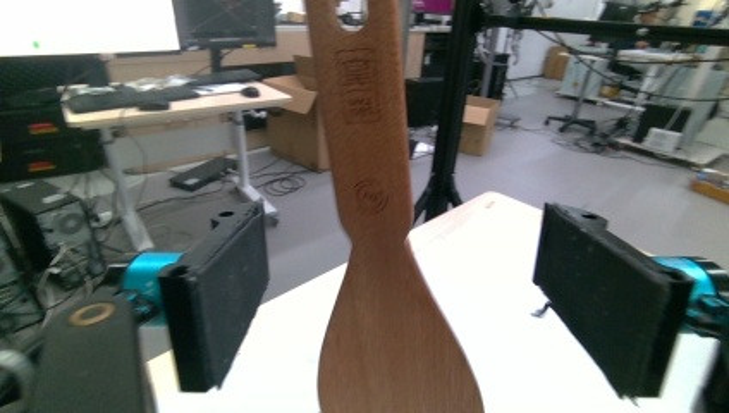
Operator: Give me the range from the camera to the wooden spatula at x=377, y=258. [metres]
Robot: 0.12 meters.
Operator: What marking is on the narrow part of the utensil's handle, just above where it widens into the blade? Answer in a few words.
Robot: A small engraved circular logo
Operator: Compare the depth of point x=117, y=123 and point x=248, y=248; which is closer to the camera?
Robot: Point x=248, y=248.
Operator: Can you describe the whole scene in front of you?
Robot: A wooden utensil stands upright between my two black gripper pads, with a pale tabletop behind it. Beyond that is a cluttered lab or office with a grey floor, desks, monitors, cardboard boxes and loose cables.
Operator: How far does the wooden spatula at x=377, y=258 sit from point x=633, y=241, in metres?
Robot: 2.33 meters.
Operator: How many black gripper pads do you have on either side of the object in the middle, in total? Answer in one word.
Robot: Two
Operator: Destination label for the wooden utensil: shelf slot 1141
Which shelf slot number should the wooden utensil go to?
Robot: The wooden utensil should go to shelf slot 1141.
